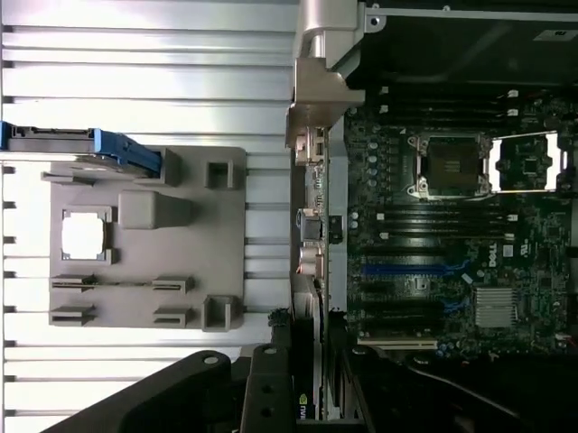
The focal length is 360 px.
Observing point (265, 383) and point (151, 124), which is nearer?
point (265, 383)

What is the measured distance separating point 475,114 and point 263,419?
417 mm

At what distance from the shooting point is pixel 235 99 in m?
0.404

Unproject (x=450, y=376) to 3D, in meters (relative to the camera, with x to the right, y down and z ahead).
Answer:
(0.043, 0.041, 0.093)

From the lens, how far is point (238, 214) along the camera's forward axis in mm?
402

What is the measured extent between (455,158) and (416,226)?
0.088 m

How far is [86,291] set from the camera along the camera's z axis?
0.395 metres

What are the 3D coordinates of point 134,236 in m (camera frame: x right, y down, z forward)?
(-0.173, 0.018, 0.398)

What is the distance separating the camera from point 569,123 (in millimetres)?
400

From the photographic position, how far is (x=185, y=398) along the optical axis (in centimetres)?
8.8

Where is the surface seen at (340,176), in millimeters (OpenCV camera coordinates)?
(35, -30, 242)

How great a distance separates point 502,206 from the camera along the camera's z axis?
39.7cm

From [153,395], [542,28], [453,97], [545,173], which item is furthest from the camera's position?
[453,97]

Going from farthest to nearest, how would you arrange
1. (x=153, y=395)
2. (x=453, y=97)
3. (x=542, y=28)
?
(x=453, y=97) → (x=542, y=28) → (x=153, y=395)

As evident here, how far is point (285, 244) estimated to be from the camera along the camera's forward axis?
0.409 meters

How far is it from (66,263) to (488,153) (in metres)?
0.479

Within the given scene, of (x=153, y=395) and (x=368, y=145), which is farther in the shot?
(x=368, y=145)

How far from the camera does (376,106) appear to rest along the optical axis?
1.276 ft

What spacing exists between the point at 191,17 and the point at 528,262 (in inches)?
18.70

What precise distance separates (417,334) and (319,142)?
12.68 inches

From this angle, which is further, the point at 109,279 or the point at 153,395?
the point at 109,279

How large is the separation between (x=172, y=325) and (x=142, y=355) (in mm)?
71

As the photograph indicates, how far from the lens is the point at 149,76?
40.3cm
